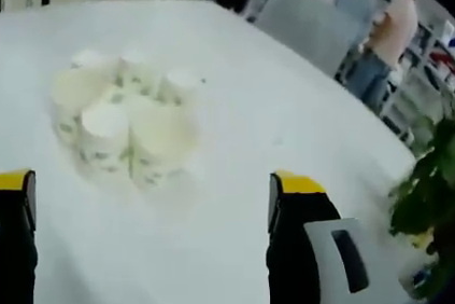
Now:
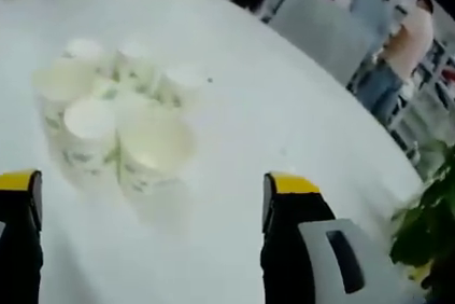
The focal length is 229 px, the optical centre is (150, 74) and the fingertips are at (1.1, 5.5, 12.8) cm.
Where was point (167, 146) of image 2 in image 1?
[175, 139]
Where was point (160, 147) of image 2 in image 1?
[170, 140]
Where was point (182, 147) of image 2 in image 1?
[185, 140]
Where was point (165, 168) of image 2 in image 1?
[175, 158]
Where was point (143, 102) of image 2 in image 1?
[148, 103]
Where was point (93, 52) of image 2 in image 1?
[96, 61]
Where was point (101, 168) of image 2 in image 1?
[117, 165]
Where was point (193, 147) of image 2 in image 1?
[195, 139]
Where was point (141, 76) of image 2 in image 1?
[143, 80]
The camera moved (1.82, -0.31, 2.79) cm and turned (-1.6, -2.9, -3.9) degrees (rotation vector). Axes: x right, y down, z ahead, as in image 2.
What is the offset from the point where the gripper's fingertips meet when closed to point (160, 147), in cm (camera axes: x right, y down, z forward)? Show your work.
In image 1: (170, 140)
Lens distortion: small
With the camera's turn undone = (170, 140) rotated by (1.6, 2.9, 3.9) degrees = (177, 135)
Disparity in x = 177 - 160 = 17 px
Pixels from centre = 177 - 150 = 27 px
Depth = (focal length * move right - pixels from centre * move ahead) / disparity = (229 * 1.82 - 27 * 2.79) / 17 = (416.78 - 75.33) / 17 = 341.45 / 17 = 20.1 cm
Right of the camera: about 1.0 cm
Down from the camera: about 6.6 cm
From the fingertips = (right, down, depth) - fingertips = (1.0, 6.6, 20.1) - (1.1, 5.5, 12.8) = (-0.1, 1.1, 7.3) cm
Is that point where the fingertips would close? no
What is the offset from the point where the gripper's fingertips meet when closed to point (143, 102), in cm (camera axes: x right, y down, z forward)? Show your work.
In image 1: (148, 103)
Lens distortion: small
With the camera's turn undone = (148, 103) rotated by (1.6, 2.9, 3.9) degrees = (158, 97)
Disparity in x = 158 - 143 = 15 px
Pixels from centre = 158 - 150 = 8 px
Depth = (focal length * move right - pixels from centre * move ahead) / disparity = (229 * 1.82 - 8 * 2.79) / 15 = (416.78 - 22.32) / 15 = 394.46 / 15 = 26.3 cm
Right of the camera = (x - centre x) * depth / focal length = (143 - 150) * 26.3 / 229 = -0.8 cm
Down from the camera = (y - centre y) * depth / focal length = (102 - 74) * 26.3 / 229 = 3.2 cm
From the fingertips = (right, down, depth) - fingertips = (-0.8, 3.2, 26.3) - (1.1, 5.5, 12.8) = (-1.9, -2.3, 13.5) cm
Is that point where the fingertips would close? no
